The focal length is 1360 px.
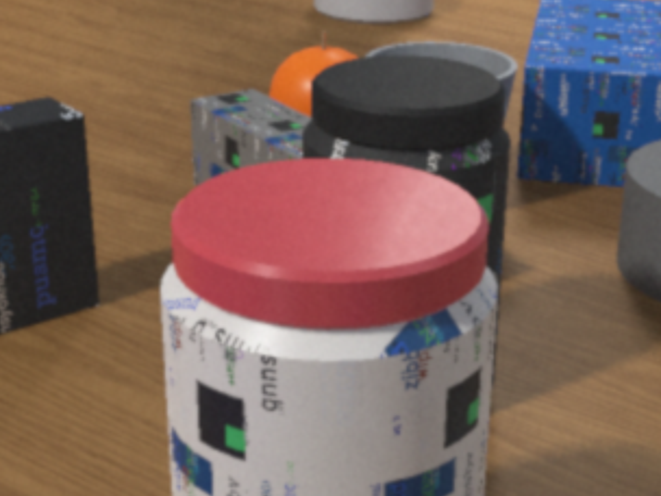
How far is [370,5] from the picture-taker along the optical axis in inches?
41.23

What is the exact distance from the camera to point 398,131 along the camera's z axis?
0.46 meters

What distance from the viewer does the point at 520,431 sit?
1.649 ft

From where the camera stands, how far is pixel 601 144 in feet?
2.40

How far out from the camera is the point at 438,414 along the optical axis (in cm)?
32.6

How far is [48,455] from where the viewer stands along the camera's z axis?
48.7cm

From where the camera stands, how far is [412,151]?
1.511ft

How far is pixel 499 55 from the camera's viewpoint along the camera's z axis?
2.301 ft

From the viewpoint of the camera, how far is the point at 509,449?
0.49 m
